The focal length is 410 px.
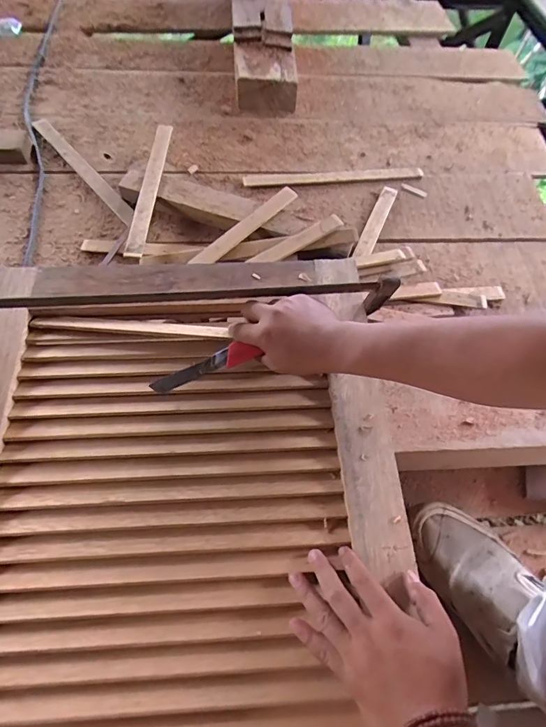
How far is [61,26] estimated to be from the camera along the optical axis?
1.115 metres

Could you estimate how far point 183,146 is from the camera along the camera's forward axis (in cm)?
91.5

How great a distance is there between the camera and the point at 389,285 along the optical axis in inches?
18.63

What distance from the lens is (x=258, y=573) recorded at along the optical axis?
417 mm

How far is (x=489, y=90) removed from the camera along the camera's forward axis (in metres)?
1.111

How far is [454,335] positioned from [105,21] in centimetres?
137.3

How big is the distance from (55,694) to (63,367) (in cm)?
33.3

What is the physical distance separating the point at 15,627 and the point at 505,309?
0.844m

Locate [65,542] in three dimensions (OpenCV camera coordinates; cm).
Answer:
(-21.2, 18.4, 42.5)

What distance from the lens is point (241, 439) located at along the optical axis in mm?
479

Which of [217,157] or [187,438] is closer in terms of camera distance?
[187,438]

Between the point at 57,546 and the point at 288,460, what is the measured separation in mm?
254

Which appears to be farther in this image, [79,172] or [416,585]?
[79,172]

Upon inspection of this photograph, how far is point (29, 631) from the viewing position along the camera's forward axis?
0.388 m

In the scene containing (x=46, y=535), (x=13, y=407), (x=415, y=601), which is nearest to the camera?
(x=415, y=601)

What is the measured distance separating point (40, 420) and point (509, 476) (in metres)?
0.621

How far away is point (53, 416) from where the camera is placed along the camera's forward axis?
48.4cm

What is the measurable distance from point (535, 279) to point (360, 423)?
0.556 meters

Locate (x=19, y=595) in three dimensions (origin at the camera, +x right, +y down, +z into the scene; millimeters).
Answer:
(-246, 225, 401)

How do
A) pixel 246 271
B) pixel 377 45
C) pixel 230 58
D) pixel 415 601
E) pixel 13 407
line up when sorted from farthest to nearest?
pixel 377 45, pixel 230 58, pixel 246 271, pixel 13 407, pixel 415 601

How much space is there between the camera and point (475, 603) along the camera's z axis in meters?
0.484

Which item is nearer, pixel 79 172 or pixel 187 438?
pixel 187 438

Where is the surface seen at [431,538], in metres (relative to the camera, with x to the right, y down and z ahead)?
(0.199, 0.220, 0.520)
